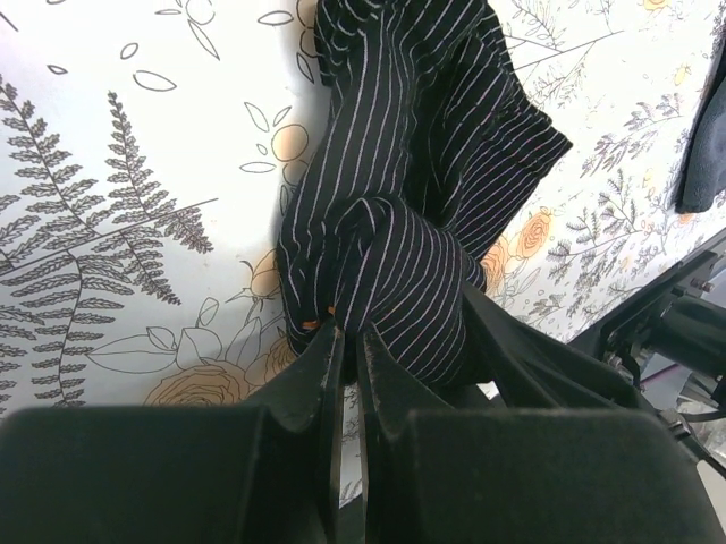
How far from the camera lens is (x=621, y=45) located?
0.708 ft

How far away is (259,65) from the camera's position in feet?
0.399

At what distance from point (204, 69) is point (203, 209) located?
37 millimetres

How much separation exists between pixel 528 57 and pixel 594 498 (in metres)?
0.193

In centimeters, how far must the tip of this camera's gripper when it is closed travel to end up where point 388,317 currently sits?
1.5

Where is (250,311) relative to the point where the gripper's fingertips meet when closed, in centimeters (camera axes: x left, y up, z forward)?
(3.4, 0.6, 0.4)

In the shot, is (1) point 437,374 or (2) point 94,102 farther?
(1) point 437,374

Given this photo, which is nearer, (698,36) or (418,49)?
(418,49)

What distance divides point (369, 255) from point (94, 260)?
75 mm

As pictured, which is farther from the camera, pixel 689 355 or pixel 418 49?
pixel 689 355

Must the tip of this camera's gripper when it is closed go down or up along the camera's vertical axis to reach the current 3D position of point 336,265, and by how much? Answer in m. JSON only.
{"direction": "up", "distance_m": 0.021}

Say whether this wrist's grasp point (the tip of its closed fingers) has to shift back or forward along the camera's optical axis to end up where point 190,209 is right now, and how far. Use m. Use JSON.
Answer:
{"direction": "back", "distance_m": 0.022}

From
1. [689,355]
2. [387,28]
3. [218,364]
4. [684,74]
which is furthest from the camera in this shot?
[689,355]

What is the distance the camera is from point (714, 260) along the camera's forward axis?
446 millimetres

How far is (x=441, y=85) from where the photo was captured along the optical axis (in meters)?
0.142

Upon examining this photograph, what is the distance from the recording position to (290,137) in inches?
5.35

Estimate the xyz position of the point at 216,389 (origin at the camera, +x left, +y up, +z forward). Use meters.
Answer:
(0.049, -0.040, 0.159)

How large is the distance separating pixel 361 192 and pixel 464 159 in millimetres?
35

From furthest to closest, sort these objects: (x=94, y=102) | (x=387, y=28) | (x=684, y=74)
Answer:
(x=684, y=74) → (x=387, y=28) → (x=94, y=102)

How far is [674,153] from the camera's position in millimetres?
302

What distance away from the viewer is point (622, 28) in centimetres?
21.1

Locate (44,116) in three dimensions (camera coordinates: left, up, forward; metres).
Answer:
(0.070, 0.036, 0.099)

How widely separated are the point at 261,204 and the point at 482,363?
101 mm

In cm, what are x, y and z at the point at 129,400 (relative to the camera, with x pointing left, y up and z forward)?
(7.1, -4.0, 14.1)

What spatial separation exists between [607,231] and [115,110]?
0.958ft

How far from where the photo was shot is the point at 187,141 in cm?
11.9

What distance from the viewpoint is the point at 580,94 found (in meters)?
0.213
